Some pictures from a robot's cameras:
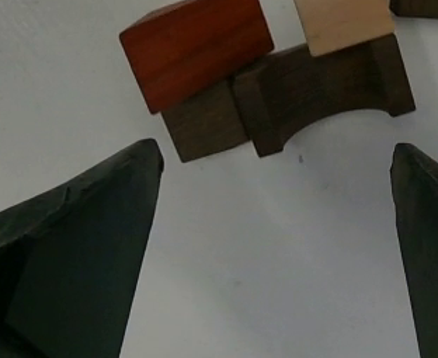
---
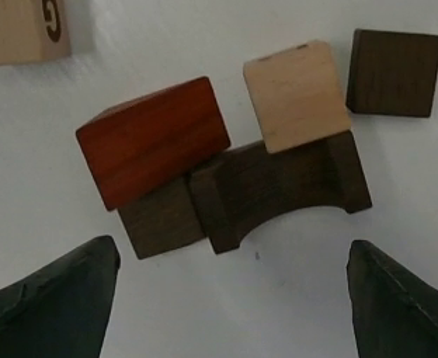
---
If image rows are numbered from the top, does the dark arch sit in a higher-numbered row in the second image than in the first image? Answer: Yes.
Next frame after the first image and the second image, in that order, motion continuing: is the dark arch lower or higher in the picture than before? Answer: Lower.
